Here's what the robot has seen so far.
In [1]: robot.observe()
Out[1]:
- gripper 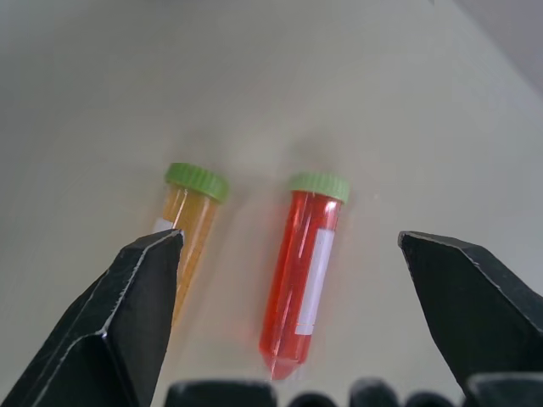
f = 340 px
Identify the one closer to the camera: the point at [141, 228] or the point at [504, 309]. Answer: The point at [504, 309], I think.
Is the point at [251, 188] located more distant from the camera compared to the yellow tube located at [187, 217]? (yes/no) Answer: yes
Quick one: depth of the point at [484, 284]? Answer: Approximately 6.7 cm.
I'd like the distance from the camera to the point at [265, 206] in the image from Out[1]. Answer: That's 20.6 cm.
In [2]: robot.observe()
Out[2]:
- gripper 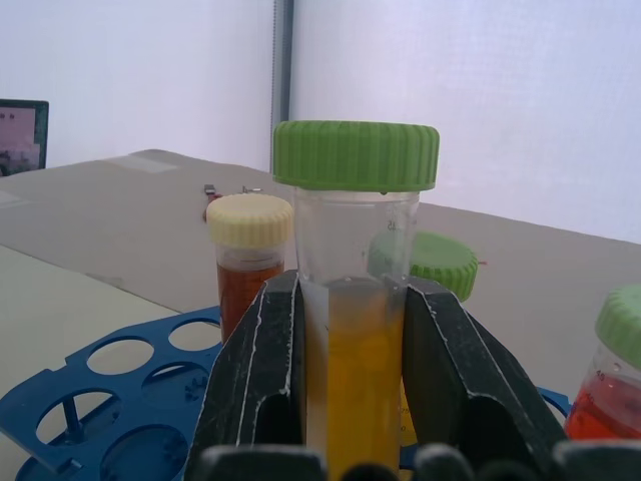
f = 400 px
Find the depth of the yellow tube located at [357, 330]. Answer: Around 7.8 cm.
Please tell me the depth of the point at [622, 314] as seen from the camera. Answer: 11.1 cm or so.
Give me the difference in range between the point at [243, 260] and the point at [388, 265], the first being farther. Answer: Something like 7.6 cm.
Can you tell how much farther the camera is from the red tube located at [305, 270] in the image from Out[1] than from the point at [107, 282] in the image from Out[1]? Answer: 12.1 cm, approximately.
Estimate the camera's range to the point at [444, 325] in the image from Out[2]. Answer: Looks like 6.9 cm.
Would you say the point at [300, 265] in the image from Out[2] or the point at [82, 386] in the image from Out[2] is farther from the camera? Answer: Probably the point at [82, 386] in the image from Out[2].
